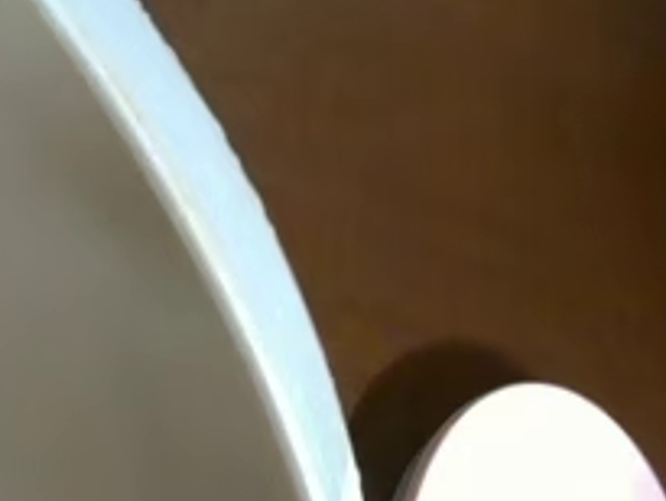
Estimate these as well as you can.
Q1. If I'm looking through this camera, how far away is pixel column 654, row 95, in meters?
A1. 0.680m

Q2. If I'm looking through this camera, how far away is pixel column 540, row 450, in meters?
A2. 0.460m

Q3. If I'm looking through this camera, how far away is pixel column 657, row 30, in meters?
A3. 0.716m

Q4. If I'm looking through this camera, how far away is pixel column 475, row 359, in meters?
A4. 0.471m

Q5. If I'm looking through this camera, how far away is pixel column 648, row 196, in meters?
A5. 0.630m

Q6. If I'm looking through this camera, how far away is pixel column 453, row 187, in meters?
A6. 0.504m

